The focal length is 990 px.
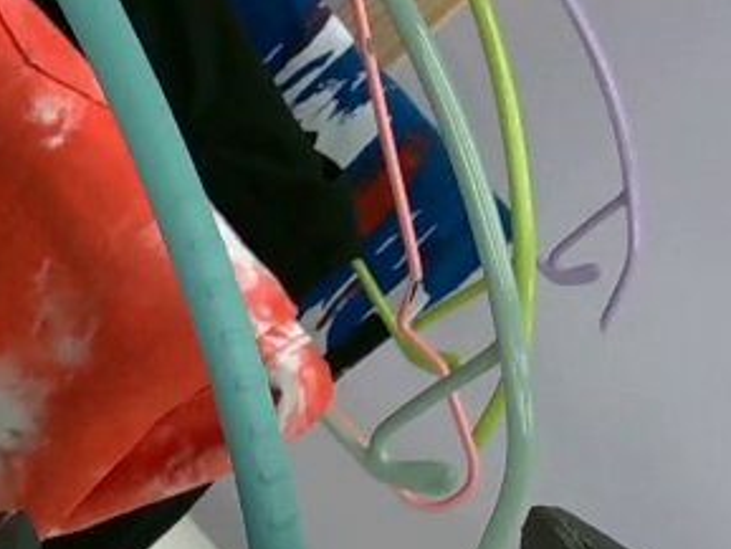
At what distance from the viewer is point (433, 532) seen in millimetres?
815

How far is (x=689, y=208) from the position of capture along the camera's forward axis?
2.152 ft

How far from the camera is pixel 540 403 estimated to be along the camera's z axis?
2.332 ft

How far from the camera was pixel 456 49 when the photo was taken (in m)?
0.677

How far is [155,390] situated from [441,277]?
297mm

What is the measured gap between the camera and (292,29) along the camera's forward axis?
21.22 inches

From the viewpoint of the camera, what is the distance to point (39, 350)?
0.306 metres

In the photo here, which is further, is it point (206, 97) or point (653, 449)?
point (653, 449)

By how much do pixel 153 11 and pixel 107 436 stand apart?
206 millimetres

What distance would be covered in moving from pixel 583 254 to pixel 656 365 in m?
0.108

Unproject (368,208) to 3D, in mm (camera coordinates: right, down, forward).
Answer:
(0, -35, 563)

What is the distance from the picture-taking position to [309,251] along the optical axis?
430mm

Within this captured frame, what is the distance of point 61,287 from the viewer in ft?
0.983

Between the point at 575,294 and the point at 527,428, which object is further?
the point at 575,294

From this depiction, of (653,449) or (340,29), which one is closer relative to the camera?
(340,29)

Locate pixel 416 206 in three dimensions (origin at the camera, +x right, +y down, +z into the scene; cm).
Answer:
(2.7, -3.7, 56.6)

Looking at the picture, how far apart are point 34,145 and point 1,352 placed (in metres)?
0.067

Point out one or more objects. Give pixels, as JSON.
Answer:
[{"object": "teal hanger", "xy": [256, 428]}]
